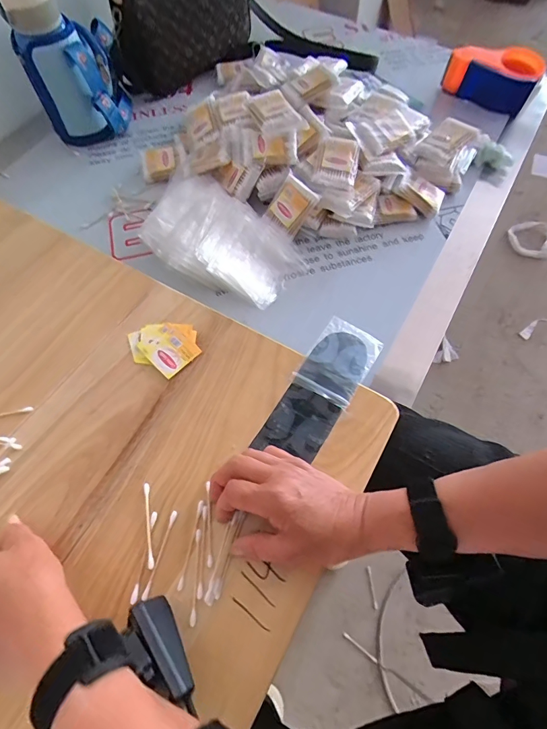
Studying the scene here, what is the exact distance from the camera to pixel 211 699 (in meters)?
0.291

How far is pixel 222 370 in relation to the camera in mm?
427

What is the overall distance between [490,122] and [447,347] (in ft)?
1.621

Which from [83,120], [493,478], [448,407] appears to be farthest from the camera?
[448,407]

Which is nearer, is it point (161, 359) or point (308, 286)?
point (161, 359)

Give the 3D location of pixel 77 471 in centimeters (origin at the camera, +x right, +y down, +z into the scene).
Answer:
(-18.6, 10.2, 37.4)

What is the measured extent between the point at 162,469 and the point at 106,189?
19.04 inches

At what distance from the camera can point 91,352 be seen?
44.3 centimetres

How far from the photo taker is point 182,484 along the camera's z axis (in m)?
0.369

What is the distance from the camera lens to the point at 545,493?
25.5 cm

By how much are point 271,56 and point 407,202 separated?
1.373 feet

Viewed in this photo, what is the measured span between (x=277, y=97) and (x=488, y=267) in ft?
2.709

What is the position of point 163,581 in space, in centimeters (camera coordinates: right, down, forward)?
(-9.2, 18.0, 32.8)

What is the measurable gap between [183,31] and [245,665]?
2.927 ft

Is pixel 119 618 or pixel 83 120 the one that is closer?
pixel 119 618

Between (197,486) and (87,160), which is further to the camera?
(87,160)

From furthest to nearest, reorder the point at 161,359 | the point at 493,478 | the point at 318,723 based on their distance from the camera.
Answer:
the point at 318,723 > the point at 161,359 > the point at 493,478

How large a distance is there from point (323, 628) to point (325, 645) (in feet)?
0.089

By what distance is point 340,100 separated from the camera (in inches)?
23.03

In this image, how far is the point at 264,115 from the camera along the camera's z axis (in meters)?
0.535

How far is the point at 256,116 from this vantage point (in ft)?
1.791

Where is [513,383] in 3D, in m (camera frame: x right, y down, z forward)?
(0.601, 0.048, 0.986)

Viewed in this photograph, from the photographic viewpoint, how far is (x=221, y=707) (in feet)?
0.948
